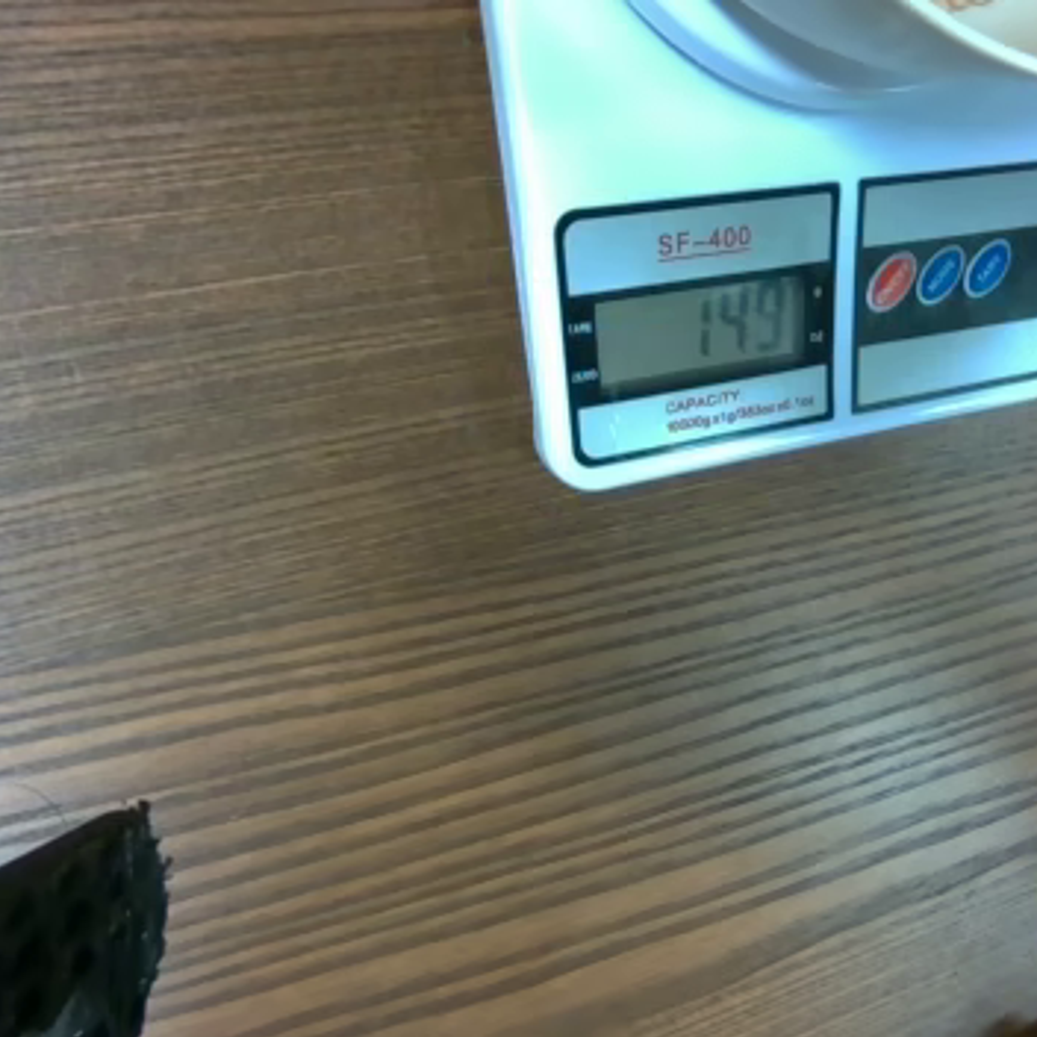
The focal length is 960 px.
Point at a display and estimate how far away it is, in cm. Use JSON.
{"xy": [729, 325], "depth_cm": 21.6}
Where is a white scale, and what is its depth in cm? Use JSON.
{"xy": [799, 219], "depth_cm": 21.3}
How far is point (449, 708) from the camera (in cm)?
23.3
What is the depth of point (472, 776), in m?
0.240
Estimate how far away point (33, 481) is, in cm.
18.8
